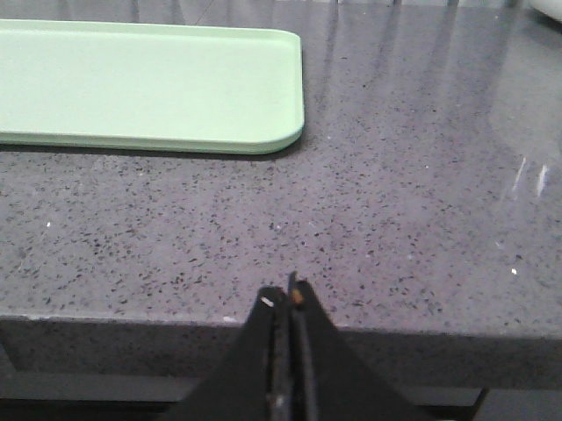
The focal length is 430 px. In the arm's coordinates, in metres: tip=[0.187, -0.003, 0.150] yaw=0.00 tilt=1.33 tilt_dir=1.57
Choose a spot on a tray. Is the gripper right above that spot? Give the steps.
Tray: at (84, 83)
Going straight down, the gripper lands at: (289, 416)
Error right in the picture ≈ -0.163 m
Error up in the picture ≈ 0.270 m
Picture right, in the arm's axes = (cos(yaw), sin(yaw)) = (cos(0.00), sin(0.00)) = (1.000, 0.000)
Picture up, in the arm's axes = (-sin(yaw), cos(yaw)) = (0.000, 1.000)
Move = error right × picture right + error up × picture up = -0.163 × (1.000, 0.000) + 0.270 × (0.000, 1.000) = (-0.163, 0.270) m
Goal = tip + move = (0.187, -0.003) + (-0.163, 0.270) = (0.024, 0.267) m
Distance to move = √((-0.163)² + 0.270²) = 0.315 m
Lined up (within 0.02 m)? 0.315 ≥ 0.02, so no
